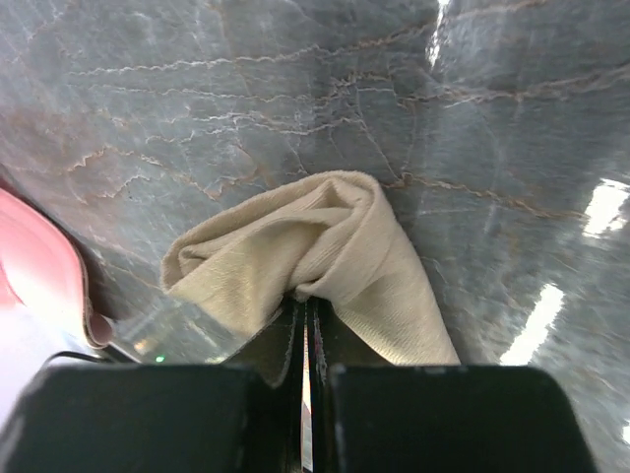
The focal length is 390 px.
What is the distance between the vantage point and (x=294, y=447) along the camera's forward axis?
64 mm

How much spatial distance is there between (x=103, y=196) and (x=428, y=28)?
8.13 inches

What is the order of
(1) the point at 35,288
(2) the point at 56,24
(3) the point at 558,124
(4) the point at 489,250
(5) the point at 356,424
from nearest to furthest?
(5) the point at 356,424, (3) the point at 558,124, (4) the point at 489,250, (2) the point at 56,24, (1) the point at 35,288

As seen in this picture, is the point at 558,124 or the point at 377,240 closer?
the point at 558,124

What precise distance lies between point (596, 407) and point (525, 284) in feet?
0.17

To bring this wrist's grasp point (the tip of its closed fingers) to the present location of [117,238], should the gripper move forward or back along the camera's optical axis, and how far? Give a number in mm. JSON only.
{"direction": "forward", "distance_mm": 104}

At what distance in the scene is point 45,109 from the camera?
0.651ft

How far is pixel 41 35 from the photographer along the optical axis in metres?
0.16

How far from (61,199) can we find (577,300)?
29.8 cm

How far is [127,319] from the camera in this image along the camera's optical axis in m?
0.37

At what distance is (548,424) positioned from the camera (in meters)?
0.03

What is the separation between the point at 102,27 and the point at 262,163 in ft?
0.25

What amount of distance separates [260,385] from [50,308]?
35.4 cm

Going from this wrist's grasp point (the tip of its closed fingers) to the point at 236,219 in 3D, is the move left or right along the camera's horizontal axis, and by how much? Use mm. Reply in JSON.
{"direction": "left", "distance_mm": 23}

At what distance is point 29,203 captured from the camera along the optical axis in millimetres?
311

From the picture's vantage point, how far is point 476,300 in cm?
12.2

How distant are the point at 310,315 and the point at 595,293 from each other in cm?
7.5

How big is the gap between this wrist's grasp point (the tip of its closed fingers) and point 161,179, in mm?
88

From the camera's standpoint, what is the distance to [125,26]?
0.429ft

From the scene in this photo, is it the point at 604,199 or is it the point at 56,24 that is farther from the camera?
the point at 56,24

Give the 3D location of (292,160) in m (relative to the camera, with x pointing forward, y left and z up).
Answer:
(0.127, 0.007, 0.025)

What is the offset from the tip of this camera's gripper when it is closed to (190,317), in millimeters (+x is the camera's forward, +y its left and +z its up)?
(121, 84, -36)

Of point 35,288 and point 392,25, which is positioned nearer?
point 392,25

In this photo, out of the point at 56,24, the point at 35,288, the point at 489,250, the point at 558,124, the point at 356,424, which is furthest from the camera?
the point at 35,288

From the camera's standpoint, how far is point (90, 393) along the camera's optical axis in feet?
0.11

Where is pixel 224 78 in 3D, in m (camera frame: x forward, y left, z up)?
(0.122, 0.028, 0.050)

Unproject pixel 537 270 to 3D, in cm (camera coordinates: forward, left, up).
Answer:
(10.4, -6.1, -0.9)
